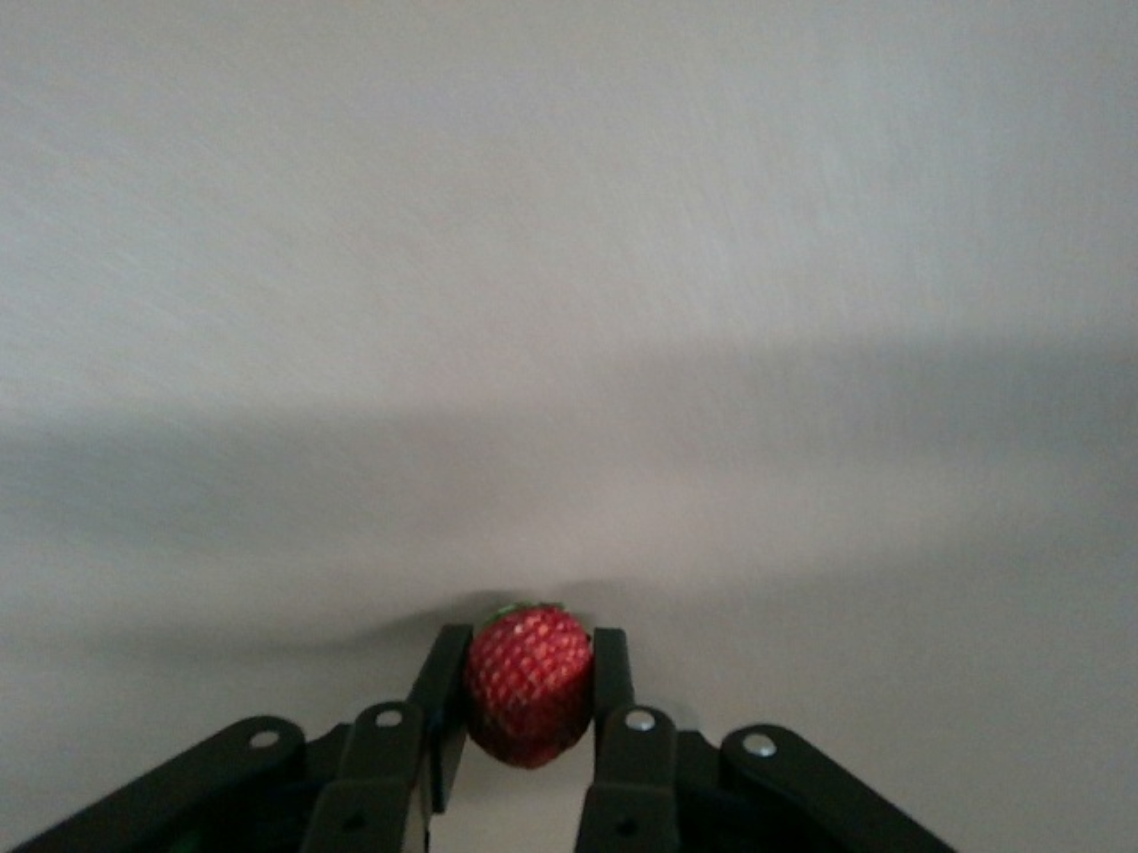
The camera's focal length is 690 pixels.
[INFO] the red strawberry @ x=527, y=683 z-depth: 13.2 centimetres
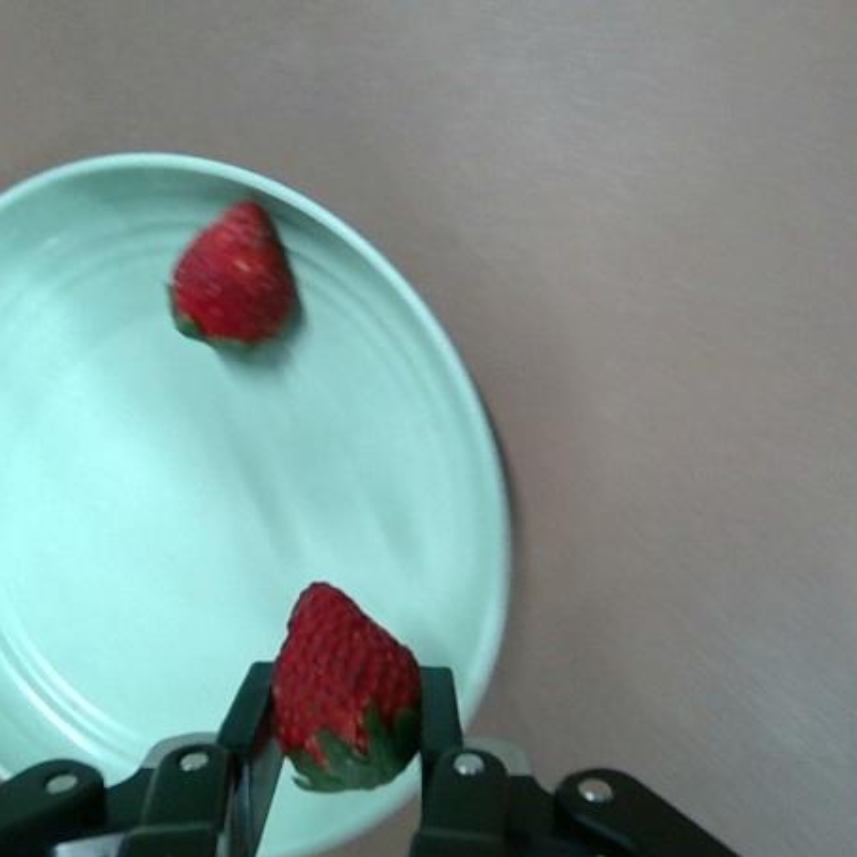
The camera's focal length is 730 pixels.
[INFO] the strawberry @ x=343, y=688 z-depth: 13.6 centimetres
